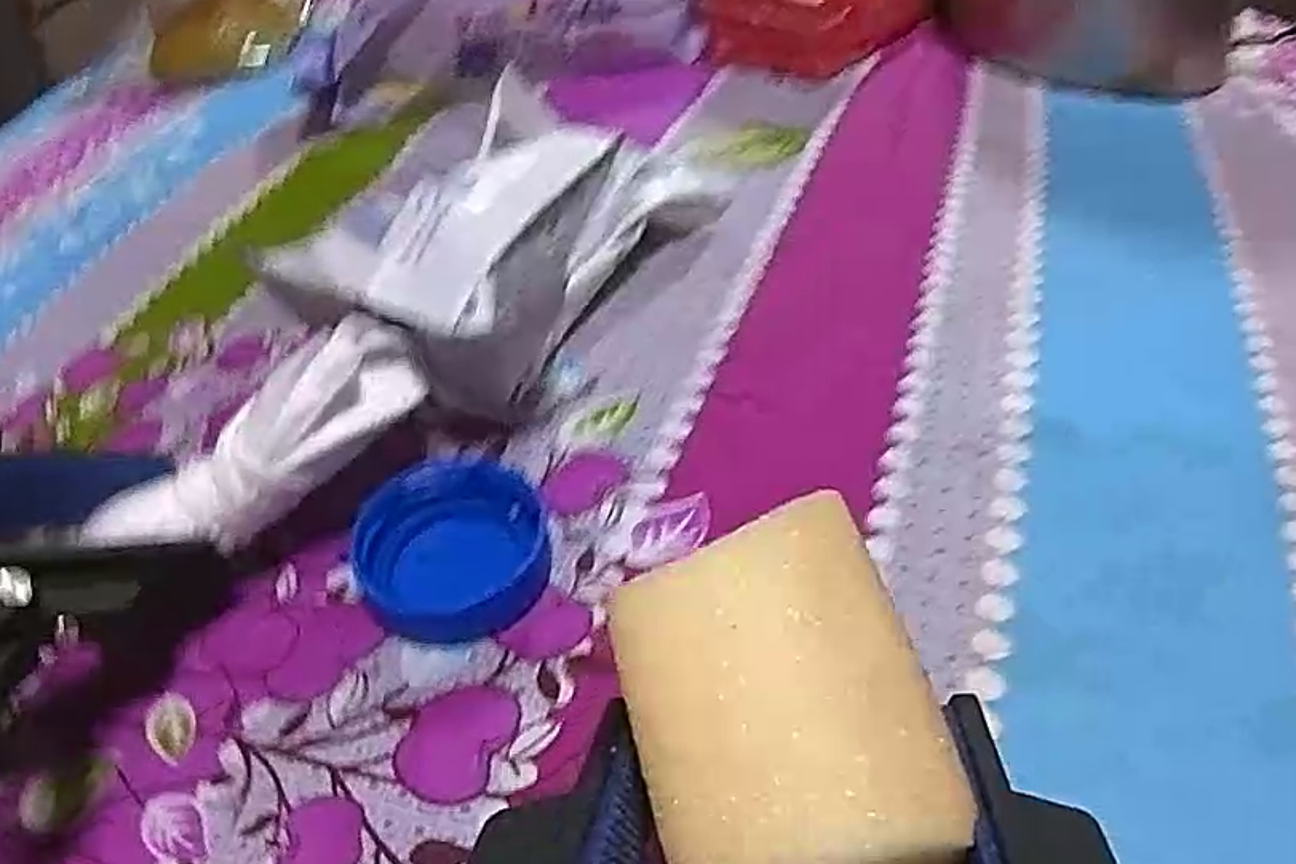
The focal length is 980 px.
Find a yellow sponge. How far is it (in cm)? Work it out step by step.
Position in the image: (795, 729)
Edge pixels: (649, 796), (930, 693)
Size in pixels = sqrt((930 - 649)^2 + (796 - 693)^2) = 299 px
True size ≈ 3.1 cm
Depth = focal length * true size / size in pixels = 980 * 3.1 / 299 = 10.2 cm
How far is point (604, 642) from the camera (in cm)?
17.4
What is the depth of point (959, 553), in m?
0.189
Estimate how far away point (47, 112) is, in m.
0.449
